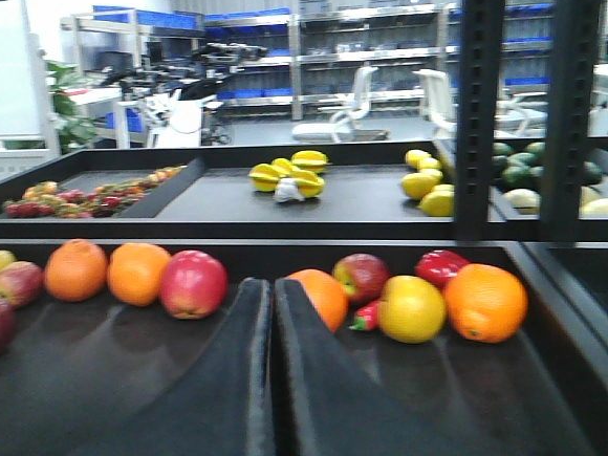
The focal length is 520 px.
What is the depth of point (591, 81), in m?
0.70
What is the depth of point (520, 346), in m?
0.64
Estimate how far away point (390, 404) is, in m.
0.07
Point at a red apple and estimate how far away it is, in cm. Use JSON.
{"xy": [191, 283], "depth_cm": 71.0}
